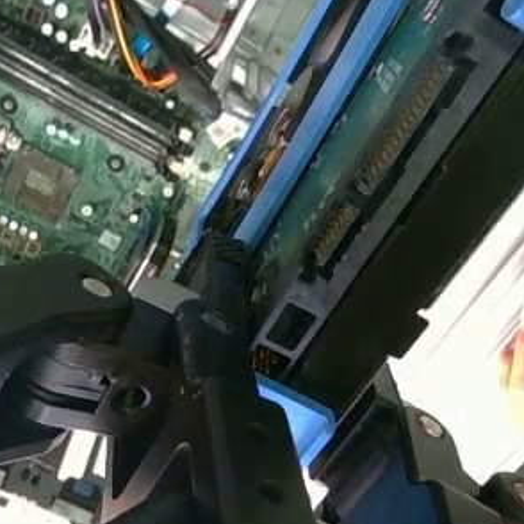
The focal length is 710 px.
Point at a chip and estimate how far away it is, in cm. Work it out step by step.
Location: (40, 182)
Edges: (11, 169), (68, 198)
Size in the image = √((68 - 11)² + (198 - 169)²) = 64 px
Physical size ≈ 4.1 cm
Distance from the camera = focal length · physical size / size in the image = 710 · 4.1 / 64 = 45.5 cm
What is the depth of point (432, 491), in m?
0.10
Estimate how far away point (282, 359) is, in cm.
12.5
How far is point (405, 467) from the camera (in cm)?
11.4
